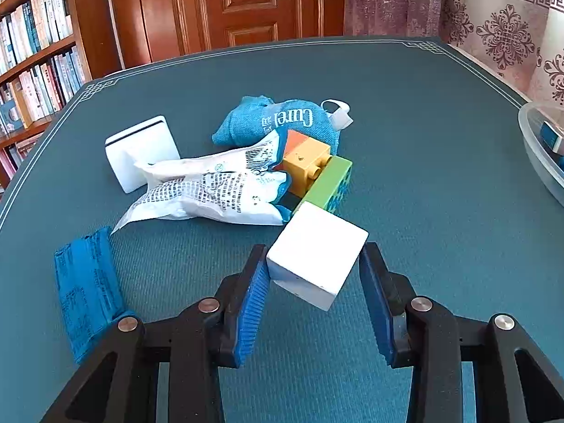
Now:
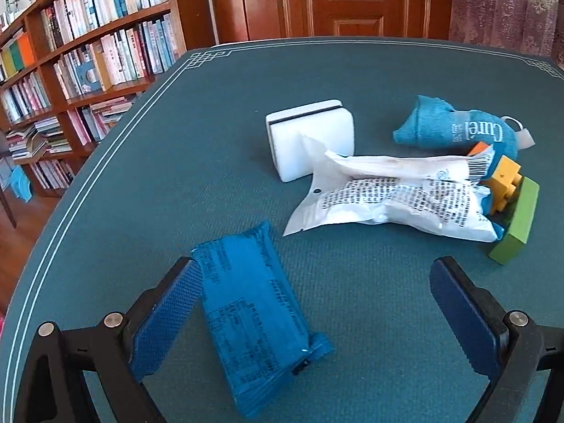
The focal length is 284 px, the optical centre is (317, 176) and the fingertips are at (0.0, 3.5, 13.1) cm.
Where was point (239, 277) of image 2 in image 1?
[77, 269]
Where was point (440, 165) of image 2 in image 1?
[222, 158]
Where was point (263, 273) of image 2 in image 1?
[91, 264]
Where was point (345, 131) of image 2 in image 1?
[163, 142]
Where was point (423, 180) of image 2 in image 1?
[205, 175]
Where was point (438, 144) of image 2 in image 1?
[251, 139]
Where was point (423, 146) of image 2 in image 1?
[239, 143]
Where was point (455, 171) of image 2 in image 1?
[234, 162]
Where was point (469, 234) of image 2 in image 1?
[249, 218]
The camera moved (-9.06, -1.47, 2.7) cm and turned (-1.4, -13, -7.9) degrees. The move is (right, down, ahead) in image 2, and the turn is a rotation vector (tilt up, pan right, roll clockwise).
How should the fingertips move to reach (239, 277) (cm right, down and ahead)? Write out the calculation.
Same point in image 1: (77, 269)
Lens distortion: too large to triangulate
Estimated depth ≈ 13.5 cm
Right of the camera ≈ -4.0 cm
Down from the camera ≈ 5.2 cm
From the fingertips = (right, down, depth) - fingertips = (-4.0, 5.2, 13.5) - (0.0, 3.5, 13.1) = (-4.0, 1.7, 0.4) cm
Between the fingers? maybe
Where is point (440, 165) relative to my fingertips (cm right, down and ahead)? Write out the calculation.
Same point in image 1: (222, 158)
Lens distortion: too large to triangulate
Estimated depth ≈ 15.4 cm
Right of the camera ≈ 7.2 cm
Down from the camera ≈ -0.7 cm
From the fingertips = (right, down, depth) - fingertips = (7.2, -0.7, 15.4) - (0.0, 3.5, 13.1) = (7.2, -4.2, 2.3) cm
Between the fingers? no
